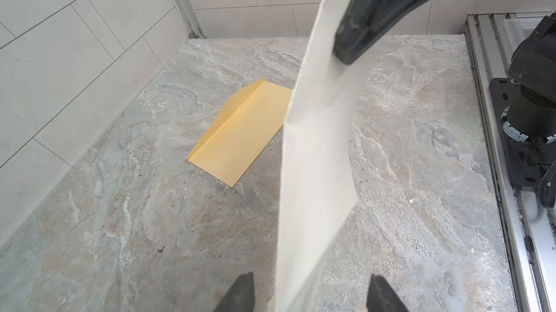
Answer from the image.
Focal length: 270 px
How much more forward travel do the fingers need to be level with the envelope located at x=240, y=131? roughly 38.8 cm
How far apart sideways are the gripper tips and the envelope located at x=240, y=131, and in what direction? 12.1 cm left
